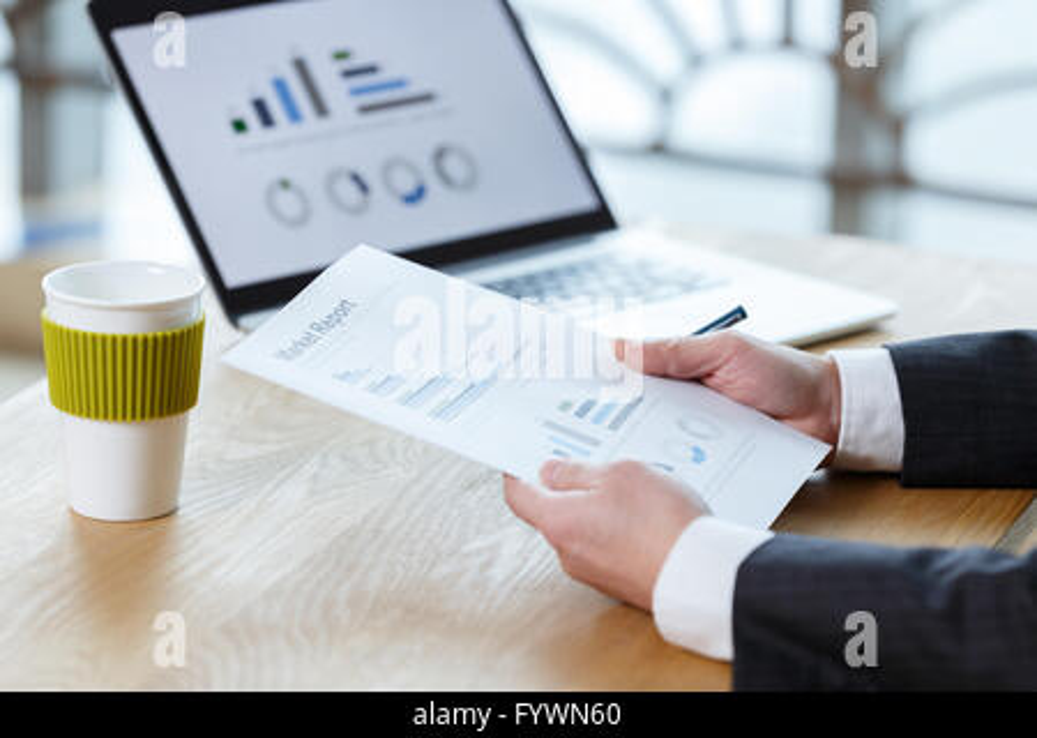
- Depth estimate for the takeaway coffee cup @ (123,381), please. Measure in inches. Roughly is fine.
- I'd estimate 42 in.
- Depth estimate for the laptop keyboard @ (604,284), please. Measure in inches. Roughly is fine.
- I'd estimate 58 in.
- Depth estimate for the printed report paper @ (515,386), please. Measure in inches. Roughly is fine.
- I'd estimate 44 in.
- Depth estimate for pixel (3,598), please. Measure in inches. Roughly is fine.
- I'd estimate 41 in.
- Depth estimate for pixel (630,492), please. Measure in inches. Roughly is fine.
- I'd estimate 42 in.
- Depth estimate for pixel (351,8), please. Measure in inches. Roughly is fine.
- I'd estimate 59 in.
